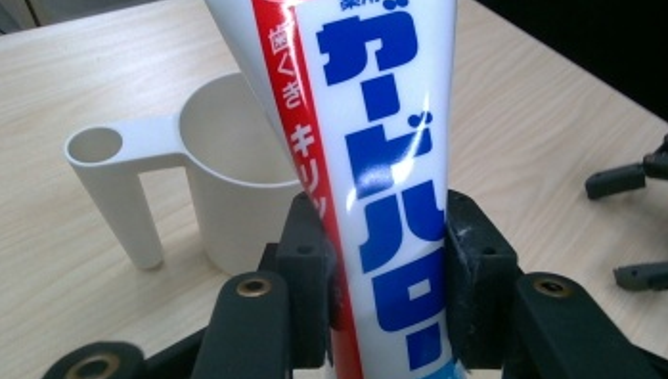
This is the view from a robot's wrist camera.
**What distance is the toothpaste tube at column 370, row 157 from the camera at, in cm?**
8.2 cm

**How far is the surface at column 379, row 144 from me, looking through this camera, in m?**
0.082 m

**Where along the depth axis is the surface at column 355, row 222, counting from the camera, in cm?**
8.3 cm

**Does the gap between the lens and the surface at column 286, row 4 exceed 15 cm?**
no

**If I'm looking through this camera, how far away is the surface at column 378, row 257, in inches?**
3.3 in

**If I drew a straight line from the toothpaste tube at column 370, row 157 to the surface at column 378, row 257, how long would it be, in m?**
0.020 m

